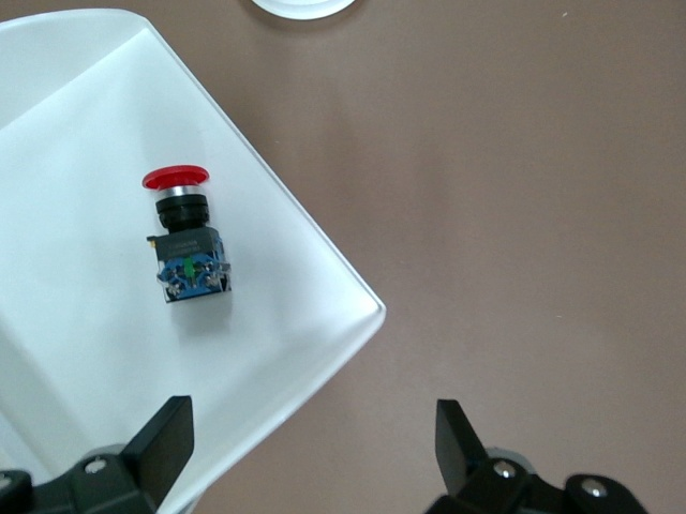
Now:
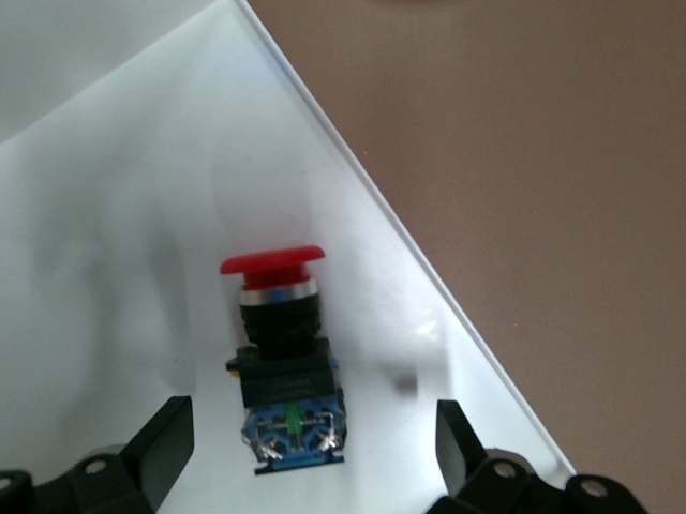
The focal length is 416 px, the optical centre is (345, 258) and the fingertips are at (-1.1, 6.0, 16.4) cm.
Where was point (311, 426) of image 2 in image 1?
[200, 272]
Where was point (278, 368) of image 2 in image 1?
[177, 236]
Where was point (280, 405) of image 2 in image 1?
[180, 258]
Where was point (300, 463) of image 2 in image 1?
[194, 294]
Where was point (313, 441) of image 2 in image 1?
[202, 281]
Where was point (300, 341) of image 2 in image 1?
[192, 221]
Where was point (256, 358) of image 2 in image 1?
[165, 238]
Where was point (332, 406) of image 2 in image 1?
[212, 257]
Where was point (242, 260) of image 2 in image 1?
[153, 174]
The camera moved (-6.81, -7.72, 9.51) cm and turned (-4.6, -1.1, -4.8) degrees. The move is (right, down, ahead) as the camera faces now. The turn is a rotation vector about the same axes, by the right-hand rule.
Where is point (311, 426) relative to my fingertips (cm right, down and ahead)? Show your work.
In image 1: (200, 272)
Lens distortion: small
Without the rotation = (200, 272) rotated by (4.6, 1.1, 4.8) degrees = (209, 227)
Parallax in y = 227 - 426 = -199 px
Pixels from centre = 227 - 258 = -31 px
Depth = (focal length × move down - pixels from centre × move ahead) / parallax = (416 × (-7.72) - (-31) × 9.51) / (-199) = (-3211.52 - (-294.81)) / (-199) = -2916.71 / (-199) = 14.7 cm
Right of the camera = (x - centre x) × depth / focal length = (311 - 345) × 14.7 / 416 = -1.2 cm
Down from the camera = (y - centre y) × depth / focal length = (426 - 258) × 14.7 / 416 = 5.9 cm
From the fingertips = (right, down, depth) - fingertips = (-1.2, 5.9, 14.7) - (-1.1, 6.0, 16.4) = (-0.1, -0.1, -1.7) cm
If I closed now, would that point be between the fingertips? yes
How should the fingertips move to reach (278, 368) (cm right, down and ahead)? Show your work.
In image 1: (177, 236)
Lens distortion: small
Without the rotation = (177, 236) rotated by (4.6, 1.1, 4.8) degrees = (189, 189)
Parallax in y = 189 - 368 = -179 px
Pixels from centre = 189 - 258 = -69 px
Depth = (focal length × move down - pixels from centre × move ahead) / parallax = (416 × (-7.72) - (-69) × 9.51) / (-179) = (-3211.52 - (-656.19)) / (-179) = -2555.33 / (-179) = 14.3 cm
Right of the camera = (x - centre x) × depth / focal length = (278 - 345) × 14.3 / 416 = -2.3 cm
Down from the camera = (y - centre y) × depth / focal length = (368 - 258) × 14.3 / 416 = 3.8 cm
From the fingertips = (right, down, depth) - fingertips = (-2.3, 3.8, 14.3) - (-1.1, 6.0, 16.4) = (-1.2, -2.2, -2.1) cm
If I closed now, would that point be between the fingertips? no
